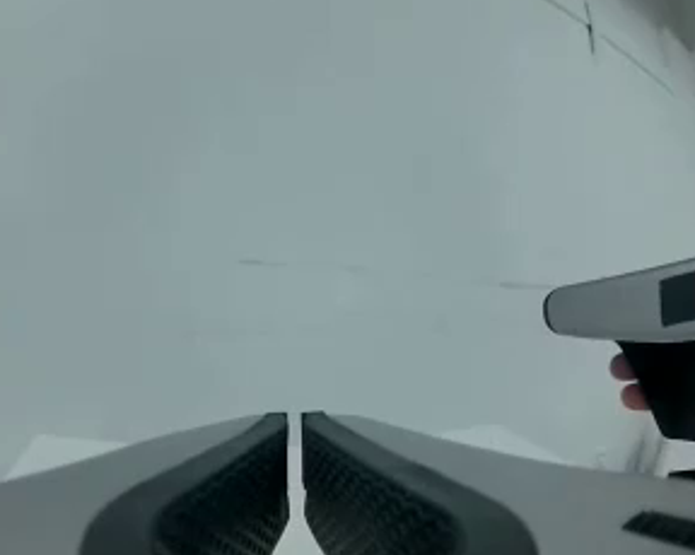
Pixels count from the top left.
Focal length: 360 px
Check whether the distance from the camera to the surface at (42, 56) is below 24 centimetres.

No

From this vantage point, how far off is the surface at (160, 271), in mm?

Roughly 685 millimetres from the viewpoint.

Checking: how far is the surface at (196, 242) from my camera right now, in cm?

The depth is 70.8 centimetres.

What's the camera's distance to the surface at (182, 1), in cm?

It's about 63.3 centimetres away.

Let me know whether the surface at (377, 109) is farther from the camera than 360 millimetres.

Yes

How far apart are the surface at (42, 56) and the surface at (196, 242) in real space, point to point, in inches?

Approximately 21.7 inches.

